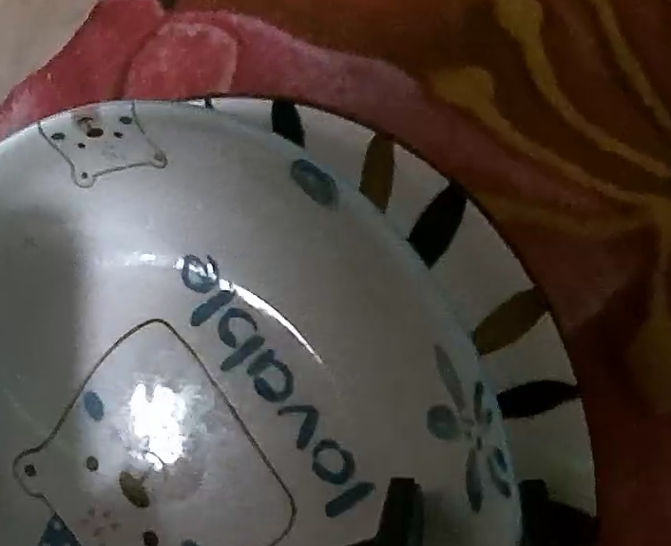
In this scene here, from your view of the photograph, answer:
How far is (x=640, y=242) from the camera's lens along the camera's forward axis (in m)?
0.135

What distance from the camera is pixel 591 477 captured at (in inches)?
3.97

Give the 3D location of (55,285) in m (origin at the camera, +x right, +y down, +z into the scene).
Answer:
(-0.082, 0.001, 0.156)

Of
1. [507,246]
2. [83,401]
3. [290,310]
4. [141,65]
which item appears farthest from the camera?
[141,65]

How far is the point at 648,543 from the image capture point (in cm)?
11.9

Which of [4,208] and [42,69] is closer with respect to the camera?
[4,208]

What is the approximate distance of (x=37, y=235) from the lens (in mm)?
150

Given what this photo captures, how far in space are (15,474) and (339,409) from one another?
111mm

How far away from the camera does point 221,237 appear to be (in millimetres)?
141

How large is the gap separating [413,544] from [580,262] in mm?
82

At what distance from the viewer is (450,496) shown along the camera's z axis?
11.1 centimetres

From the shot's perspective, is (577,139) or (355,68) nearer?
(577,139)

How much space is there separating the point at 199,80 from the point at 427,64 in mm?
75

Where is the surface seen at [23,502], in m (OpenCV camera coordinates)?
(-0.103, 0.066, 0.156)

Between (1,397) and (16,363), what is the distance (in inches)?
0.48

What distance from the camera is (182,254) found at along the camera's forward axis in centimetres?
14.9

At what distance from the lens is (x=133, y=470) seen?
154 mm

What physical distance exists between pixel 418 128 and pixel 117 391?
0.111 metres

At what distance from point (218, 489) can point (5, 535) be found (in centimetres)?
8.1

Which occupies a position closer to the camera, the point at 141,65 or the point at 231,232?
the point at 231,232

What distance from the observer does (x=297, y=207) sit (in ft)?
0.410

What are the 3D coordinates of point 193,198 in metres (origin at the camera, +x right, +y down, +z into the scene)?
(-0.035, -0.019, 0.139)

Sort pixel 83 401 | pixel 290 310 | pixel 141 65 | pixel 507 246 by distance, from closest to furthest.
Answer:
1. pixel 507 246
2. pixel 290 310
3. pixel 83 401
4. pixel 141 65
